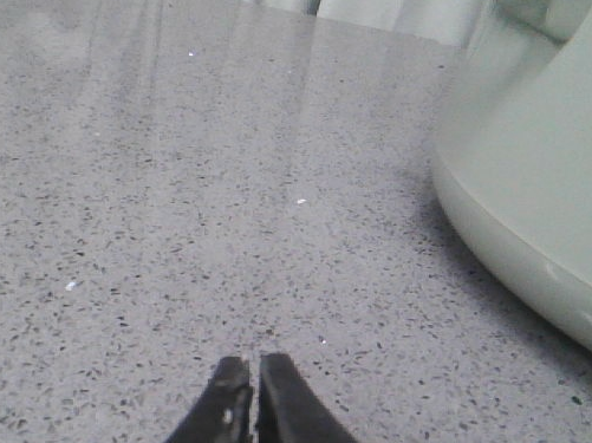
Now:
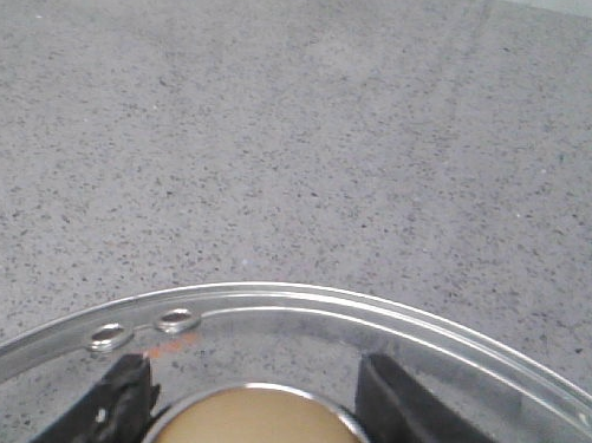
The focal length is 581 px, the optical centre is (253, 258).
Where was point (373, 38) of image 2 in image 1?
out of view
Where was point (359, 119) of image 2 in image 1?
[57, 17]
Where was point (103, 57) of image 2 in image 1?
out of view
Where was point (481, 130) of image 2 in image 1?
[156, 29]
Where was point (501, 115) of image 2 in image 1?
[171, 24]
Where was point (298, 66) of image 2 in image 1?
out of view
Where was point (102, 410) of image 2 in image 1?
on the gripper
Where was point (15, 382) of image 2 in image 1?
out of view
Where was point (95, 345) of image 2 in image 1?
out of view
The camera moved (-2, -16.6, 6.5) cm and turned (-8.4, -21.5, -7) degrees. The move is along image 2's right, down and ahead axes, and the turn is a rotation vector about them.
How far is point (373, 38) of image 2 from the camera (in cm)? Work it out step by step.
Same point in image 1: out of view, so can't triangulate
Estimated depth ≈ 43.8 cm
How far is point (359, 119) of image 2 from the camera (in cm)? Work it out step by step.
Same point in image 1: (57, 17)
Lens distortion: small
With the camera's turn undone = (57, 17) rotated by (8.4, 21.5, 7) degrees = (313, -87)
Shift in y = -87 - 119 = -206 px
Pixels from centre = -87 - 258 = -345 px
Depth = (focal length * move down - pixels from centre * move ahead) / shift = (581 * (-16.6) - (-345) * 6.5) / (-206) = (-9644.6 - (-2242.5)) / (-206) = -7402.1 / (-206) = 35.9 cm
